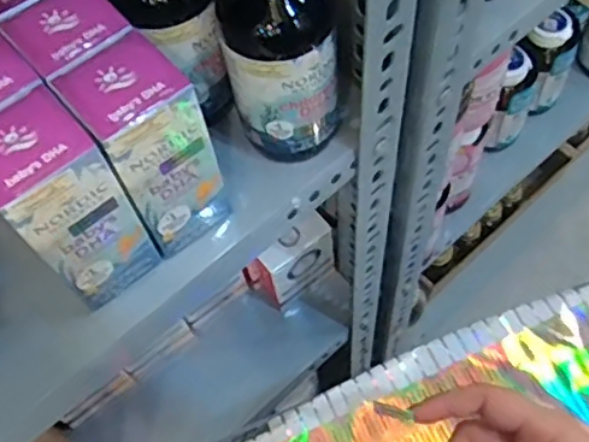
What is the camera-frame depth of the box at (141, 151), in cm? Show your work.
Opposite edges: (99, 53), (215, 226)
Physical size parallel to the image plane ~ 10.5 cm
Size in pixels = sqrt((215 - 99)**2 + (226 - 53)**2) = 208 px
Focal length ~ 690 px
Distance from the camera = focal length * physical size / size in pixels = 690 * 10.5 / 208 = 34.8 cm
